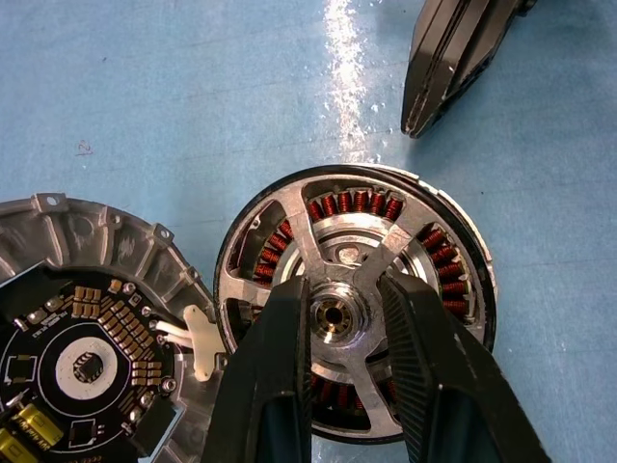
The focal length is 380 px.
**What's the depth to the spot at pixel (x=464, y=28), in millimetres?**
~137 millimetres.

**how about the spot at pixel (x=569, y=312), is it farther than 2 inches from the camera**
Yes.

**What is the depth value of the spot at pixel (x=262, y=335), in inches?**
~2.9 inches.

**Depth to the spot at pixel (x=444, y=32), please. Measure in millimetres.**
~140 millimetres.

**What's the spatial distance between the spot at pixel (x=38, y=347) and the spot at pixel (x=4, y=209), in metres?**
~0.035 metres.

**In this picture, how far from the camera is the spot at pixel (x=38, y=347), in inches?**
~3.6 inches.

